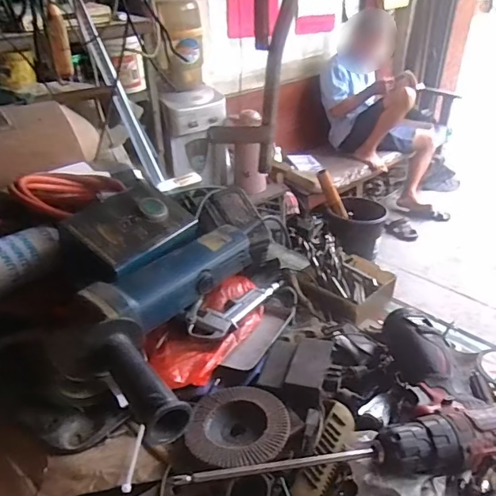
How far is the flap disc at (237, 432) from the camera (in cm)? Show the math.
Edges: (184, 431), (290, 431)
Real size: about 10.1 cm
Apparent size = 290 - 184 = 106 px
Focal length: about 470 px
Depth = focal length * real size / apparent size = 470 * 10.1 / 106 = 44.8 cm
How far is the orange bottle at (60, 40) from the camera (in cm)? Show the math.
Edges: (50, 0), (64, 80)
Real size: about 16.2 cm
Apparent size = sqrt((64 - 50)^2 + (80 - 0)^2) = 81 px
Depth = focal length * real size / apparent size = 470 * 16.2 / 81 = 94.0 cm
